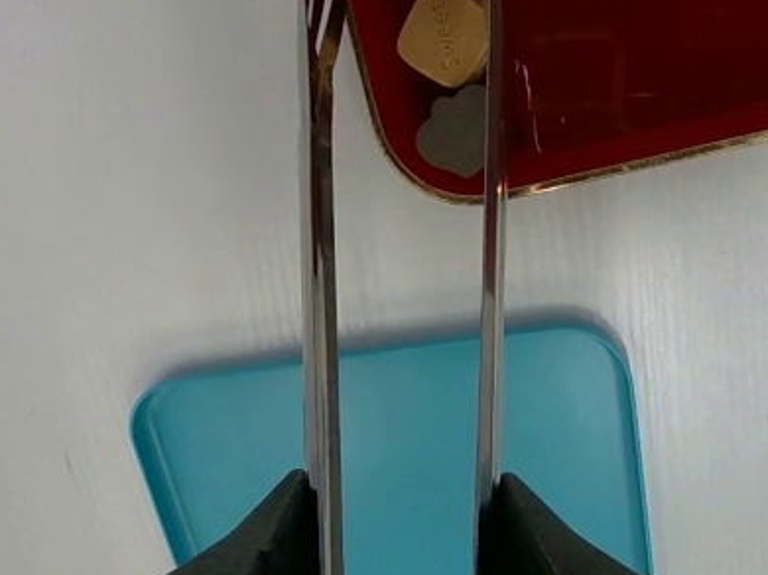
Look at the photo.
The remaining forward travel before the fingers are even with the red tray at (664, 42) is 137 millimeters.
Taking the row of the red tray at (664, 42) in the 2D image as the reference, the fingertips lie below it.
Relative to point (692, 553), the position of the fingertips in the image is higher.
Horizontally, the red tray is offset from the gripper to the right.
